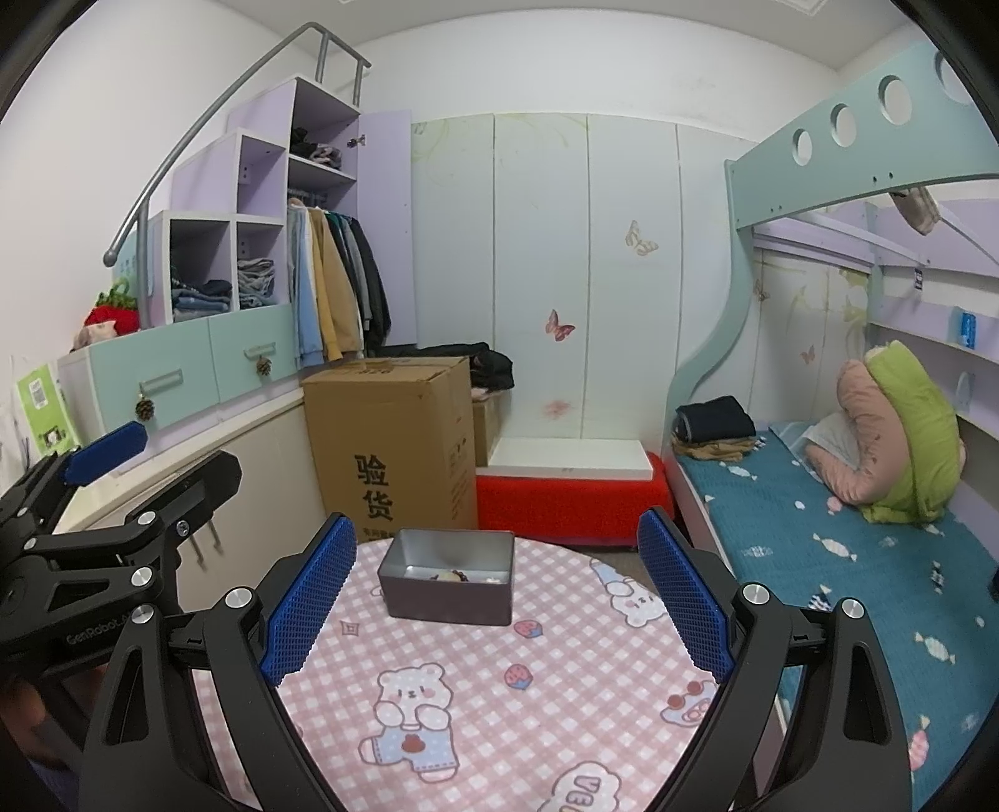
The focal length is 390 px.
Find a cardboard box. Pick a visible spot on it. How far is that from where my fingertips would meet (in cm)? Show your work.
Where the fingertips would meet: at (495, 522), depth ≈ 12.9 cm
Cardboard box: at (487, 413), depth ≈ 147.0 cm
Ahead = object depth - fingertip depth = 147.0 - 12.9 = 134.1 cm
Right of the fingertips ≈ -2.1 cm
Down from the fingertips ≈ -4.6 cm
Distance = √(ahead² + right² + down²) = √(134.1² + (-2.1)² + (-4.6)²) = 134.2 cm
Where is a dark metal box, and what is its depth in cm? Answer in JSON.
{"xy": [418, 556], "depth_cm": 47.7}
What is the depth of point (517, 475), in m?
1.491
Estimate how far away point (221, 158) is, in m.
0.758
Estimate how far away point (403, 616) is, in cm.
39.4
